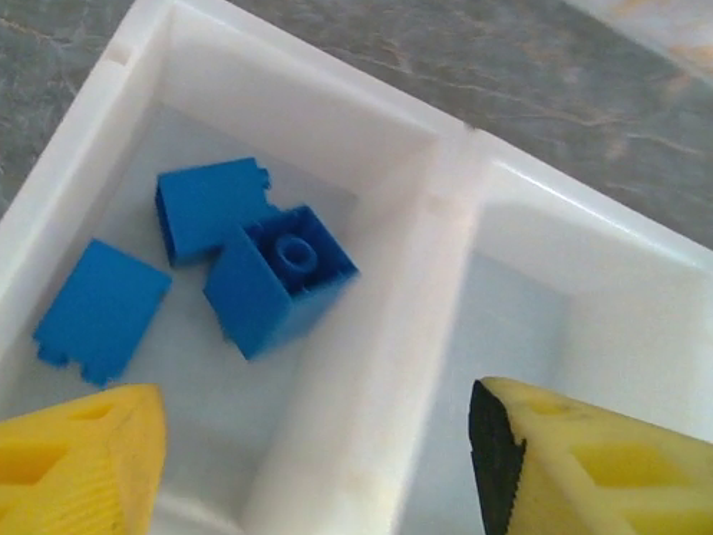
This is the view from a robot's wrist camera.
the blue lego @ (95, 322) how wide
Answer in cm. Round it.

3 centimetres

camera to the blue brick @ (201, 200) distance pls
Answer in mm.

211 millimetres

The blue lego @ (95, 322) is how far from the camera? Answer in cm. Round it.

19 centimetres

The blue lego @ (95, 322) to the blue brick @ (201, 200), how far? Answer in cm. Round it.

6 centimetres

